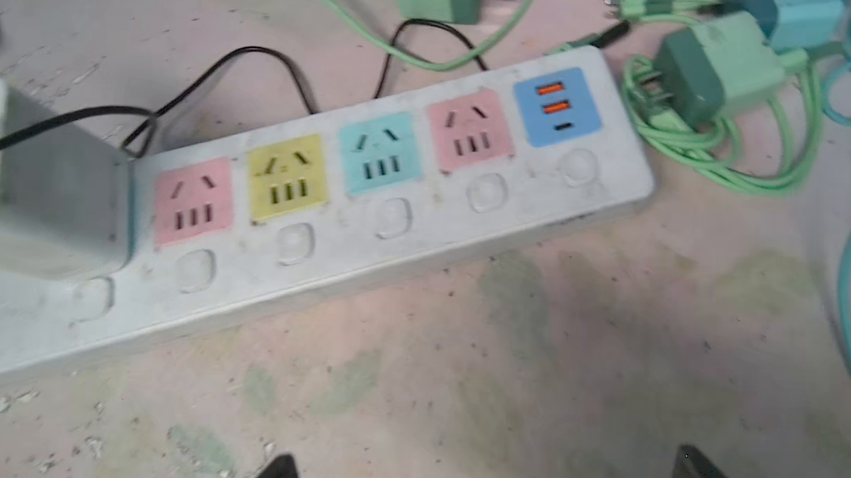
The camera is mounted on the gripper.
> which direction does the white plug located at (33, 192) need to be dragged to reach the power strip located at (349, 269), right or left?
right
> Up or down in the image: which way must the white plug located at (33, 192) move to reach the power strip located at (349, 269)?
down
